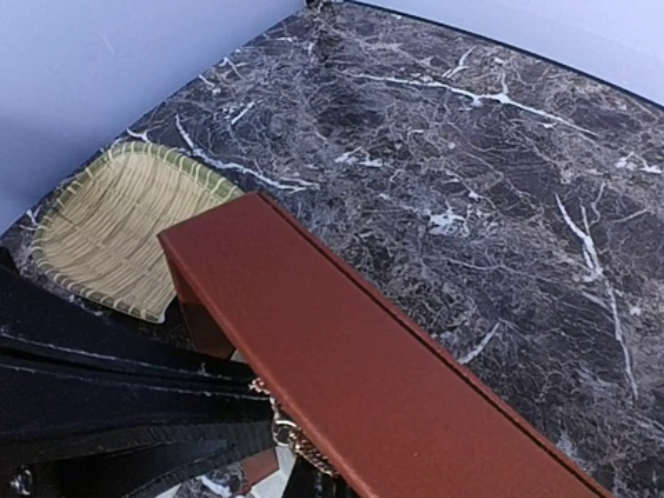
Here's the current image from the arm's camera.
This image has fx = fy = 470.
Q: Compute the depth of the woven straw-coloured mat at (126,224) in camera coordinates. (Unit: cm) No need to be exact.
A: 43 cm.
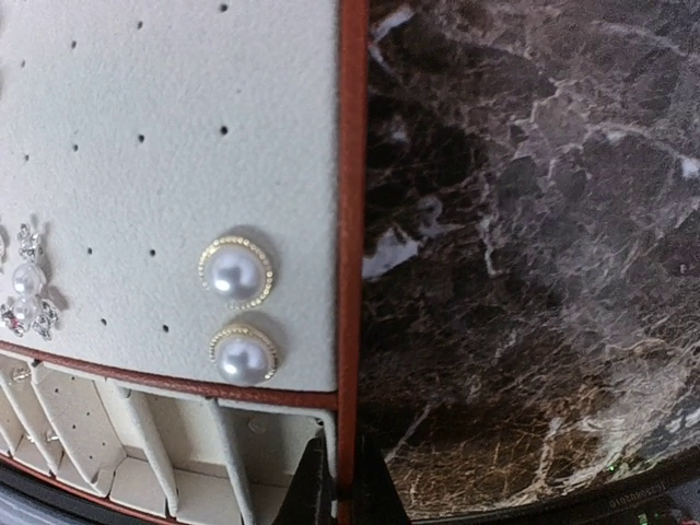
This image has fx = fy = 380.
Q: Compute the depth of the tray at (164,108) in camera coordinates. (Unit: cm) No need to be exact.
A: 5 cm.
